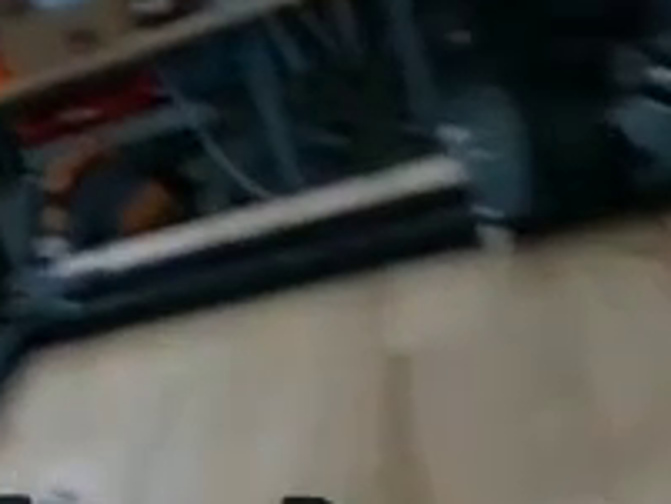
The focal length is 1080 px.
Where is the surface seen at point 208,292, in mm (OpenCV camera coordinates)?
(-82, 26, 699)

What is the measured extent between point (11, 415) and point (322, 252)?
0.709 feet

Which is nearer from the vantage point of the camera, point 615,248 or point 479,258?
point 615,248

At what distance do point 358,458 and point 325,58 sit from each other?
3178mm

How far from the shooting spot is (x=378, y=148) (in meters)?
3.59

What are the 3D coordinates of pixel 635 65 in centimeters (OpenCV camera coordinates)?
(15.7, -10.0, 65.5)

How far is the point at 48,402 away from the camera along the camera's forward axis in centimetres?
63.4

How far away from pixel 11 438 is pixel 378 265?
24.6 cm

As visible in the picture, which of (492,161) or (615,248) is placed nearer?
(615,248)

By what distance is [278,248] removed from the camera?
0.71 m

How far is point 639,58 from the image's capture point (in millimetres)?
654

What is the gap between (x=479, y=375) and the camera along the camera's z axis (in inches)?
20.85

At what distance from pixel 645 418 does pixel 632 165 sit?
0.726ft

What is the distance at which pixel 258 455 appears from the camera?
51.0cm

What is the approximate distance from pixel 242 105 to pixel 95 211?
1.21m

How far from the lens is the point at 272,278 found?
27.32 inches

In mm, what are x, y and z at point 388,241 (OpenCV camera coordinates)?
(29, -5, 678)

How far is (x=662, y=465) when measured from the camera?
0.43m

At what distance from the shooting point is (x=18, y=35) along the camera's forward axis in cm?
271.4

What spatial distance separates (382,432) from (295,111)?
2.76m
